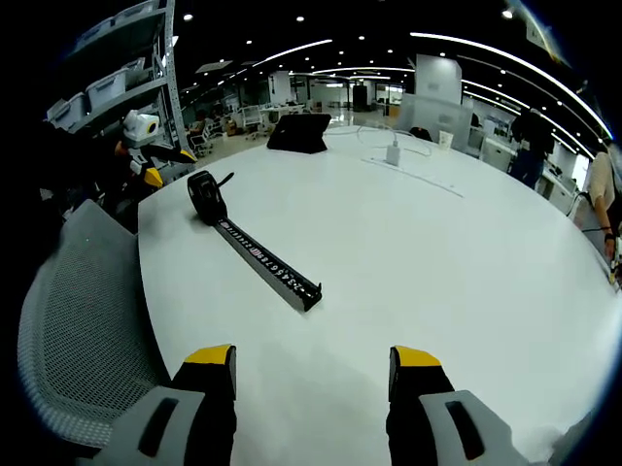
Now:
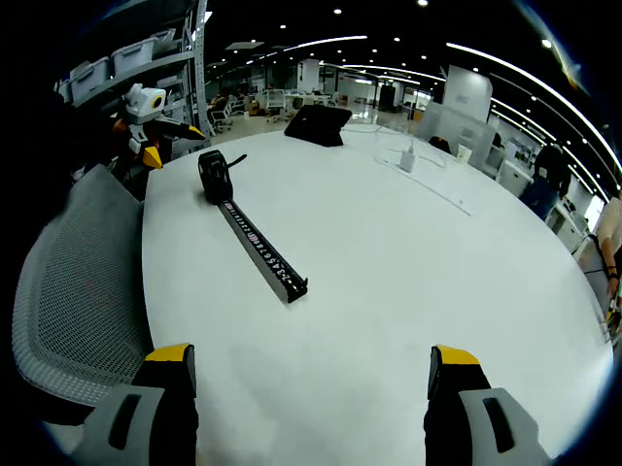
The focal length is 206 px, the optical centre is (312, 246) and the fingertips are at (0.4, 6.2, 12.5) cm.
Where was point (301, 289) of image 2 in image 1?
[315, 295]
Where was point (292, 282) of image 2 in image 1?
[305, 290]
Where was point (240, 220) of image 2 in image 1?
[239, 237]
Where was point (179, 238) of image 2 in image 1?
[179, 263]
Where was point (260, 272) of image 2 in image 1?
[270, 285]
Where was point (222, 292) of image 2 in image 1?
[233, 311]
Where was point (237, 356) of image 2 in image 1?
[257, 369]
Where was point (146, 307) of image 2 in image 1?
[155, 336]
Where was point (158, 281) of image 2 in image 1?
[164, 308]
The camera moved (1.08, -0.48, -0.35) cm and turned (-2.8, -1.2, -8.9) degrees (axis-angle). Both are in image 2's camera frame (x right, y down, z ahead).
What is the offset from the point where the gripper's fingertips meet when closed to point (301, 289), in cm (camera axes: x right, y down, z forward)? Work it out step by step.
Match in image 1: (315, 295)
Lens distortion: small
Corrected for the turn = (315, 295) rotated by (2.8, 1.2, 8.9) degrees = (312, 285)
Parallax in x = 312 - 301 = 11 px
Pixels from centre = 312 - 312 = 0 px
Depth = (focal length · move right - pixels from centre · move ahead) / parallax = (206 · 1.08 - 0 · (-0.35)) / 11 = (222.48 - 0) / 11 = 222.48 / 11 = 20.2 cm
Right of the camera = (x - centre x) · depth / focal length = (301 - 312) · 20.2 / 206 = -1.1 cm
Down from the camera = (y - centre y) · depth / focal length = (289 - 246) · 20.2 / 206 = 4.2 cm
Offset = (right, down, depth) - fingertips = (-1.1, 4.2, 20.2) - (0.4, 6.2, 12.5) = (-1.5, -2.0, 7.7) cm
Would closing now pinch that exact spot? no
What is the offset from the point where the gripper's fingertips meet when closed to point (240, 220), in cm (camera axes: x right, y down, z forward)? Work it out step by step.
Match in image 1: (239, 237)
Lens distortion: small
Corrected for the turn = (239, 237) rotated by (2.8, 1.2, 8.9) degrees = (247, 216)
Parallax in x = 247 - 240 = 7 px, too small to triangulate
Estimated depth ≈ 28.5 cm
Right of the camera ≈ -10.4 cm
Down from the camera ≈ -3.7 cm
Offset = (right, down, depth) - fingertips = (-10.4, -3.7, 28.5) - (0.4, 6.2, 12.5) = (-10.8, -9.9, 16.0) cm
Would closing now pinch that exact spot? no
